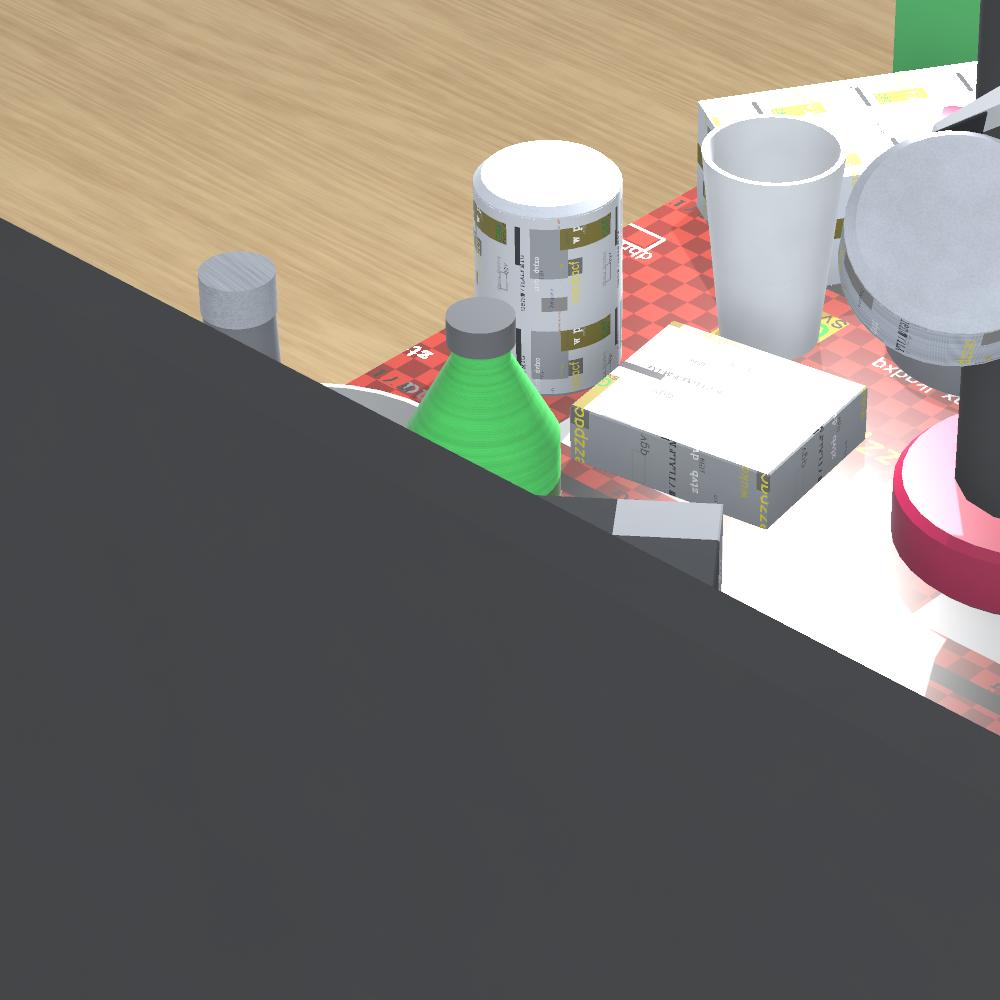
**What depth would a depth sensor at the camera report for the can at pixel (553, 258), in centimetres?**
199

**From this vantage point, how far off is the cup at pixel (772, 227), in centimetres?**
200

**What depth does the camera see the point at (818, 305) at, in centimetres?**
205

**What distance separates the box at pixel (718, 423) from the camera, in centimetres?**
195

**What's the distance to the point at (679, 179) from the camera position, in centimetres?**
381

